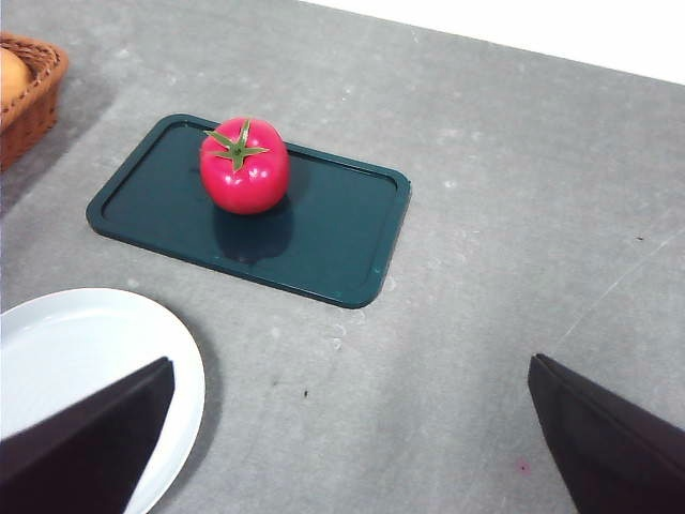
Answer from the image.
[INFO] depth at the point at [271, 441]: 13.2 in
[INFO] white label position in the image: White label not found
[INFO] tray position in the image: [321, 236]
